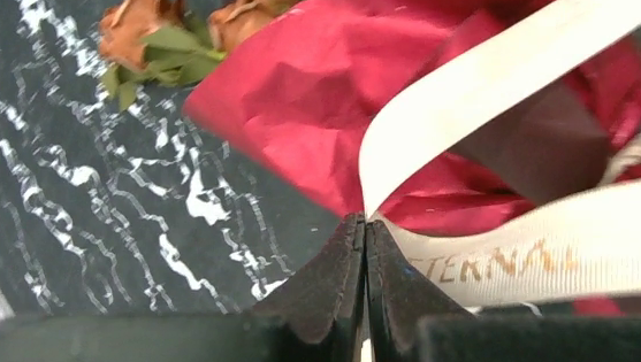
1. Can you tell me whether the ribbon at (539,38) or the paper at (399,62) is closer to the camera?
the ribbon
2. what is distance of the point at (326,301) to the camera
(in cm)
8.5 cm
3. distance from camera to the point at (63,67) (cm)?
44.4 cm
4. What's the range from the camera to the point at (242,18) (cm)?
27.0 cm
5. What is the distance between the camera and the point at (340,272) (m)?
0.100 m
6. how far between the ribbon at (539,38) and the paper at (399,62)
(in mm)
68 mm
